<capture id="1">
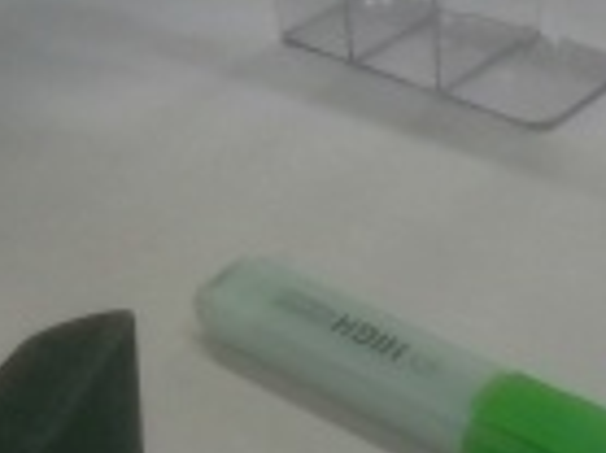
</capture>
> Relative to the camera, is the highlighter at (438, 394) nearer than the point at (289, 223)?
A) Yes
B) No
A)
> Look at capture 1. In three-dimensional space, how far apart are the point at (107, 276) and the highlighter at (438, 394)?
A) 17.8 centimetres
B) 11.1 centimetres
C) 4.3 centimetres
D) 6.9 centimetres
B)
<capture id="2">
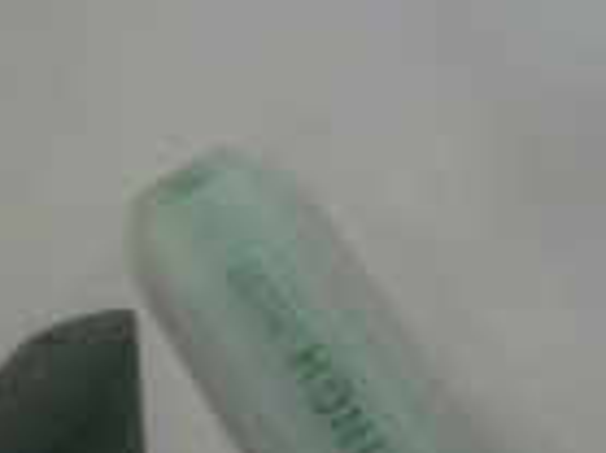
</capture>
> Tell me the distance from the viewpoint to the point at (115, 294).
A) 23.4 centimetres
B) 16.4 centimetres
B)
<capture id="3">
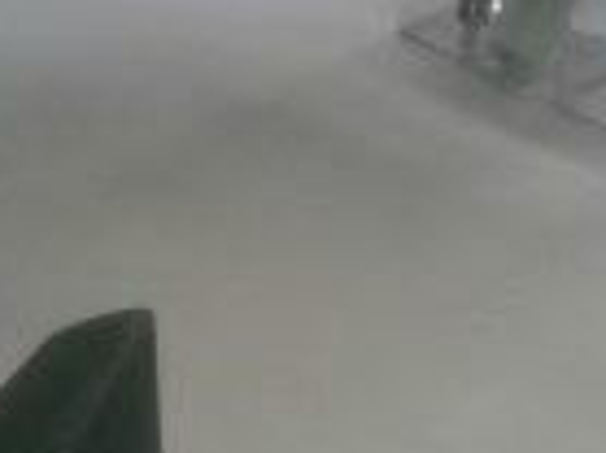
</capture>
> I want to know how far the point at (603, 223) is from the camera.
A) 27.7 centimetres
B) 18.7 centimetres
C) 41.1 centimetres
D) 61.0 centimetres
A)
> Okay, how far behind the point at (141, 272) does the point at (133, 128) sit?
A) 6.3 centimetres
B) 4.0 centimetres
A)
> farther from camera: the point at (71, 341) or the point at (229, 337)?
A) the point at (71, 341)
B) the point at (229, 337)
B)
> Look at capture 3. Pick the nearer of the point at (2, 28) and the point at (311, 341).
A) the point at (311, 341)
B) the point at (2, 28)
A)
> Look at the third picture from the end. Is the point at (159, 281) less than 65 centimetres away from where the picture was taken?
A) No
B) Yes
B)
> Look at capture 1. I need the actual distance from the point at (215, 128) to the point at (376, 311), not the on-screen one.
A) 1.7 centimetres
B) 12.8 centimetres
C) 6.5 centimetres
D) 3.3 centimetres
B)
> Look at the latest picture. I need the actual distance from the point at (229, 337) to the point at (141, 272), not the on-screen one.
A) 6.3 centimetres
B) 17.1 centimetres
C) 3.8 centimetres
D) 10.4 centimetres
C)
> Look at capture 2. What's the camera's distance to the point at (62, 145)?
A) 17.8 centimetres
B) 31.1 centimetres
A)
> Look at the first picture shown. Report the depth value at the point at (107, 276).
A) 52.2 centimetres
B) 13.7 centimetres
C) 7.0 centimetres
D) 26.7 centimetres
D)
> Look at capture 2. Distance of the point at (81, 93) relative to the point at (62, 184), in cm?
1.9 centimetres
